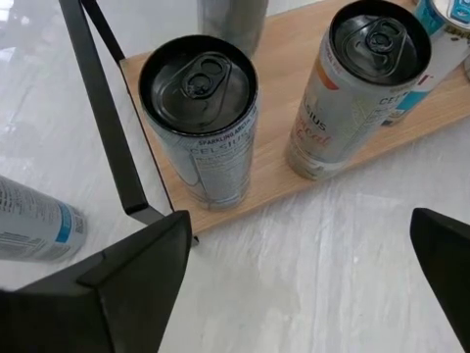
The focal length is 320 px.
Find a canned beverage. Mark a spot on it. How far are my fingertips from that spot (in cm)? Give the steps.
Where the fingertips would meet: pixel (302, 231), depth ≈ 10.9 cm
Canned beverage: pixel (199, 77), depth ≈ 14.8 cm
Forward = object depth - fingertip depth = 14.8 - 10.9 = 3.9 cm
Right of the fingertips ≈ -4.4 cm
Down from the fingertips ≈ -6.5 cm
Straight-line distance = sqrt(forward^2 + right^2 + down^2) = sqrt(3.9^2 + (-4.4)^2 + (-6.5)^2) = 8.8 cm
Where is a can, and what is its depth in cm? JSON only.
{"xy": [21, 226], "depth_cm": 21.5}
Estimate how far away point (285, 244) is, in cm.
32.4
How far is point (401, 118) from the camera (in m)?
0.31
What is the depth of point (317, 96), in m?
0.19
